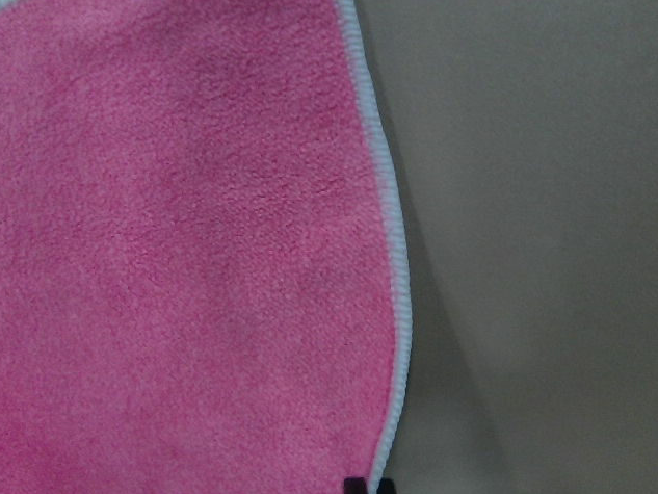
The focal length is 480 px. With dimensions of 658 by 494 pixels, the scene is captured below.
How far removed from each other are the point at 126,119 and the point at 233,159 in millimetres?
53

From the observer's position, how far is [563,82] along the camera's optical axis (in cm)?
14.5

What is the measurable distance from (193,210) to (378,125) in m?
0.08

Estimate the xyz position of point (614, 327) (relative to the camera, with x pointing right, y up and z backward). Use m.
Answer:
(0.086, -0.024, -0.145)

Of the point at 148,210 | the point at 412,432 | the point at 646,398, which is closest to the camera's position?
the point at 646,398

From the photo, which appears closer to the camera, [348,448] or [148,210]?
[348,448]

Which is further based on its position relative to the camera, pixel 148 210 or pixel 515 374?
pixel 148 210

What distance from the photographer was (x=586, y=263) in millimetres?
146

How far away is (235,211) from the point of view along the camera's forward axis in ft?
0.59

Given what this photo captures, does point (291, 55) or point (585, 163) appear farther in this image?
point (291, 55)

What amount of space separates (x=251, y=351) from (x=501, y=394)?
0.09 m

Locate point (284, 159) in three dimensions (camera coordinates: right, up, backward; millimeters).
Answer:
(-16, 32, -173)

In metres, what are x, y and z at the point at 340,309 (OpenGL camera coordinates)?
(0.004, -0.022, -0.170)

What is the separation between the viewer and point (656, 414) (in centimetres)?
14.3

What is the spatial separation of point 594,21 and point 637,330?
92 millimetres

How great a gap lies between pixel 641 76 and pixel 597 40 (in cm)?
1.7

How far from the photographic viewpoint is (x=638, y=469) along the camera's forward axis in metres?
0.15

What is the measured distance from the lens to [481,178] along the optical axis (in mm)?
155

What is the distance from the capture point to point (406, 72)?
160mm

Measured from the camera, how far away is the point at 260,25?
0.568ft

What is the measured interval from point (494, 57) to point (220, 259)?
0.12 m

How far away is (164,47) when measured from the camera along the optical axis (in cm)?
18.7

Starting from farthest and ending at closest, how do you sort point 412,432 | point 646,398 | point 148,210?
point 148,210, point 412,432, point 646,398
